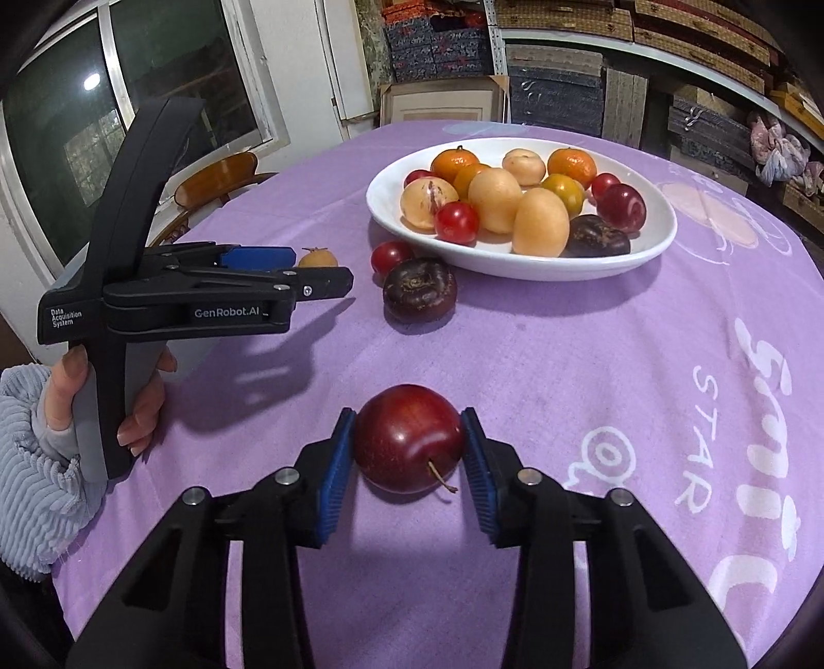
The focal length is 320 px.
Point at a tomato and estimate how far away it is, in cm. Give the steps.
Position in the image: (456, 219)
Edge pixels: (435, 219), (479, 226)
Span in pixels = sqrt((479 - 435)**2 + (226 - 219)**2) = 45 px
Actual span ~ 2.9 cm
Depth = focal length * actual span / span in pixels = 320 * 2.9 / 45 = 20.6 cm
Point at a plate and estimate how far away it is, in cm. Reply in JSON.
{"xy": [487, 259], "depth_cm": 15.4}
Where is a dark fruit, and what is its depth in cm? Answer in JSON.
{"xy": [407, 440], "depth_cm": 10.0}
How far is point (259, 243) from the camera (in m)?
0.294
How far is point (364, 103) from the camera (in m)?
1.257
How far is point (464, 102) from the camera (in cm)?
103.3
